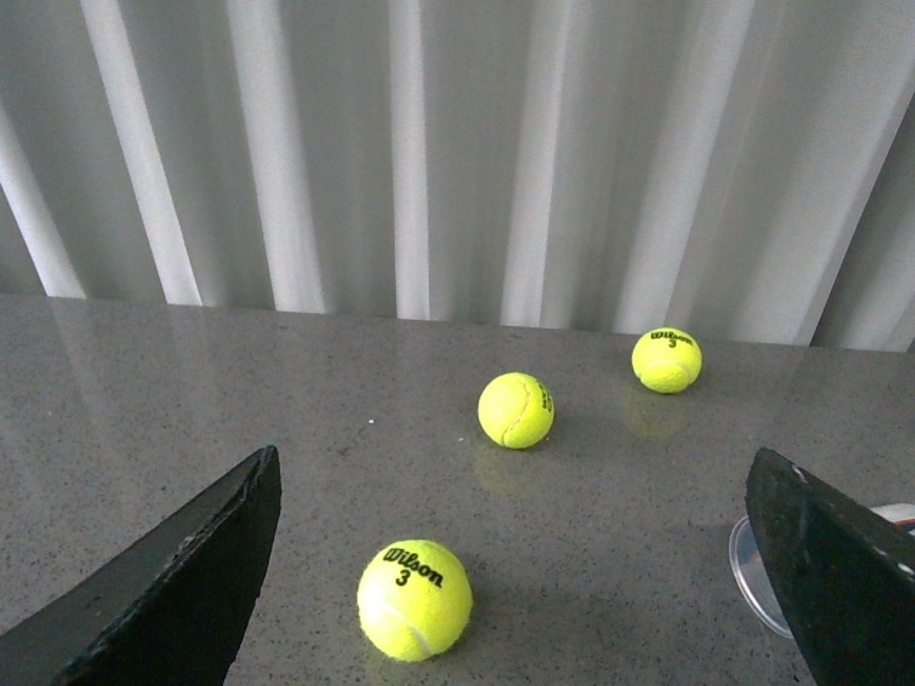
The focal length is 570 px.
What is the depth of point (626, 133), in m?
0.593
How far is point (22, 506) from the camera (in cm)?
43.0
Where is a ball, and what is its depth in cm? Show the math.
Position in the image: (415, 596)
Opposite edges: (358, 600), (472, 600)
Size in the image = 472 − 358 = 114 px
Physical size ≈ 6.7 cm
Distance = focal length × physical size / size in the image = 570 × 6.7 / 114 = 33.5 cm
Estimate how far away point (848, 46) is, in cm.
53.6
